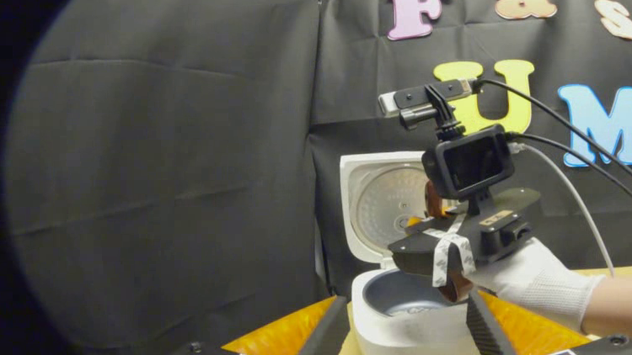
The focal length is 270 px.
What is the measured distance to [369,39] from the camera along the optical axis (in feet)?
3.192

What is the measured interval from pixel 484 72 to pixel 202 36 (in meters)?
0.976

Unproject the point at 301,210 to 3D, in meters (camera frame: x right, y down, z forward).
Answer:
(-0.060, 0.141, 1.020)

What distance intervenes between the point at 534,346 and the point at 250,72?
1.018 metres

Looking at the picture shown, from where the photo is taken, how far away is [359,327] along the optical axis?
0.358 m

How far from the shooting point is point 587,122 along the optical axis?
51.3 cm

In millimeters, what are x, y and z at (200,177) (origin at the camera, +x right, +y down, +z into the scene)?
(-358, -2, 773)

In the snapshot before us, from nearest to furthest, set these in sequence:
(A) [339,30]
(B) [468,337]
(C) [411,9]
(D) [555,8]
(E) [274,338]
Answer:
(E) [274,338]
(B) [468,337]
(D) [555,8]
(C) [411,9]
(A) [339,30]

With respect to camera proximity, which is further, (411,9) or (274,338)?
(411,9)

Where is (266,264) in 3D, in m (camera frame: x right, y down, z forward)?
(-0.190, 0.338, 0.896)

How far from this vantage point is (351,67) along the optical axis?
3.311ft

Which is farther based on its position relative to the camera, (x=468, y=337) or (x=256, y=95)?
(x=256, y=95)

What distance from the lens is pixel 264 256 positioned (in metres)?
0.894

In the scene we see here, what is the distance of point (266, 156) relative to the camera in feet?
3.075

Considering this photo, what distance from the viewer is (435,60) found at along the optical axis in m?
0.823

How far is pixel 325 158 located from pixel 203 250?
1.938 ft

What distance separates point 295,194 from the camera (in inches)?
39.80

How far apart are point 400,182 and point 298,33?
0.936 meters

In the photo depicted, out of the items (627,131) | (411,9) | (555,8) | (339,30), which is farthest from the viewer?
(339,30)

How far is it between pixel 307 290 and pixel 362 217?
640 millimetres

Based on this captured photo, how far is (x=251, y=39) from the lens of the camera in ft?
2.860

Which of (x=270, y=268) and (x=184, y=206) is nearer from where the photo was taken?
(x=184, y=206)

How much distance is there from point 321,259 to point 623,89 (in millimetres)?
1423
